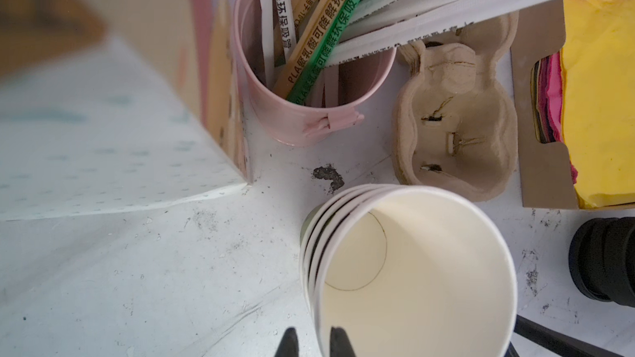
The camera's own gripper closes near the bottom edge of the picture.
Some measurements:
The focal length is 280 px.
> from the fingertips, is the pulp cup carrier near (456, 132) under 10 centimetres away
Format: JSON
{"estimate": false}
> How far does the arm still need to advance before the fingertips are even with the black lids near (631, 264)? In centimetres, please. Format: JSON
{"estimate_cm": 14.8}
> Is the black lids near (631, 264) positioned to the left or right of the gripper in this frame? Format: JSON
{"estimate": "right"}
